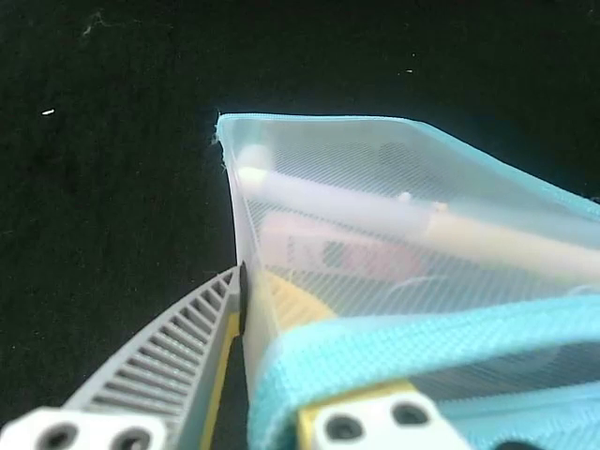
### is the spot at pixel (510, 188) more distant from the lens than the spot at pixel (183, 19)
True or false?
False

### Of the spot at pixel (364, 143) and the spot at pixel (184, 402), is the latter farther from the camera? True or false?
False

### Tell me how far it is between the spot at pixel (510, 188) and the spot at pixel (304, 81).
14.6 cm

### What distance separates the spot at pixel (145, 65) from the camera?
28.5 cm

### Let me know the depth of the spot at pixel (304, 81).
28.7 cm

### How far is the spot at pixel (183, 19) to the spot at pixel (364, 143)?
15.4 cm

### What's the depth to the spot at pixel (247, 147)?
25.2 cm

